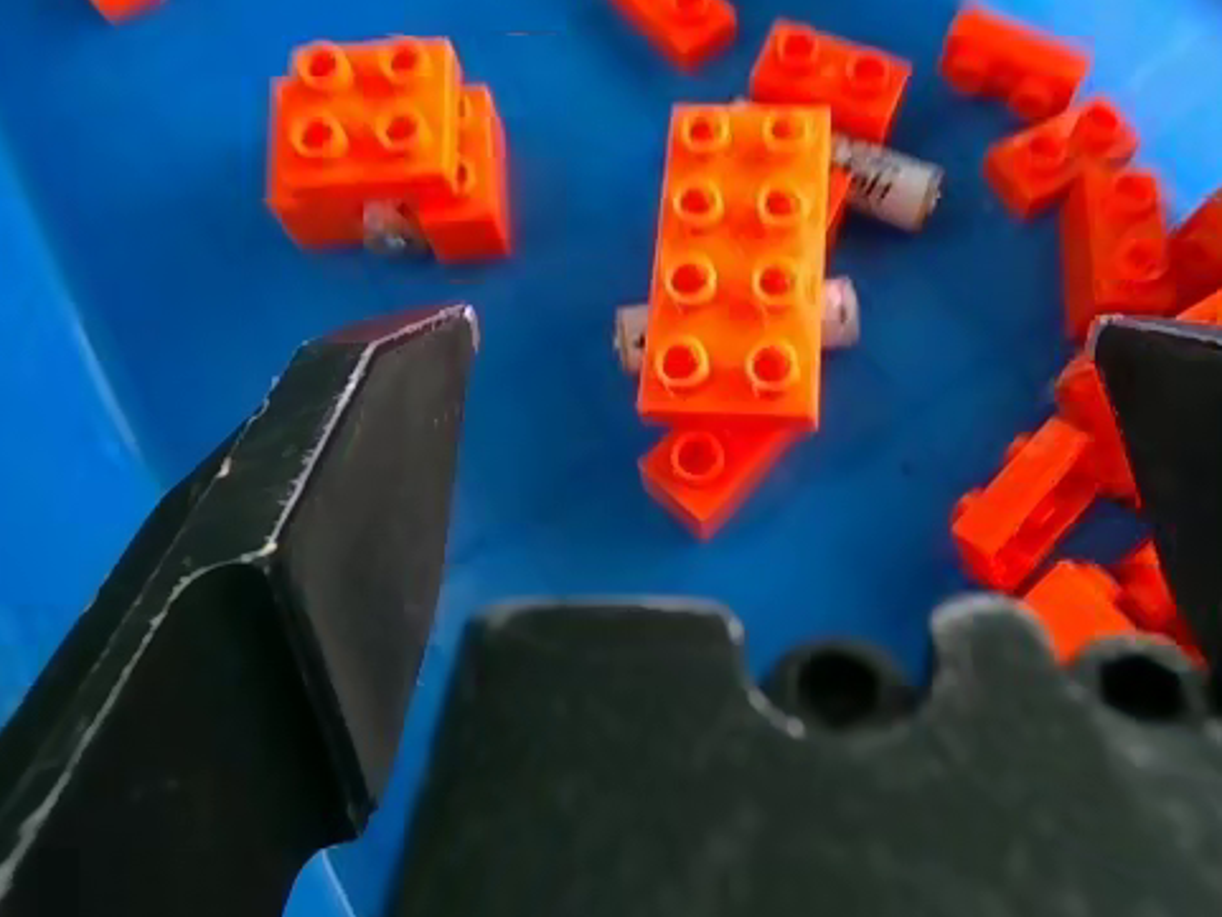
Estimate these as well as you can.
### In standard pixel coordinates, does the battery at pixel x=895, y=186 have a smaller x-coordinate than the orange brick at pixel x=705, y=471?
no

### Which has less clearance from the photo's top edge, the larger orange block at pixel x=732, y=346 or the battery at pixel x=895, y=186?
the battery

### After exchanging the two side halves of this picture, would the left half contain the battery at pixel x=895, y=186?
yes

